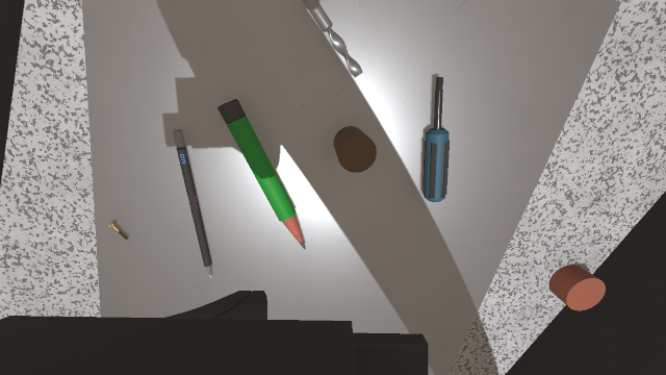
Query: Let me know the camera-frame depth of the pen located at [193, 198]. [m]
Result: 0.251 m
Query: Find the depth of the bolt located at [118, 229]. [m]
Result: 0.258 m
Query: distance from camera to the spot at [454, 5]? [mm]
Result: 221 mm
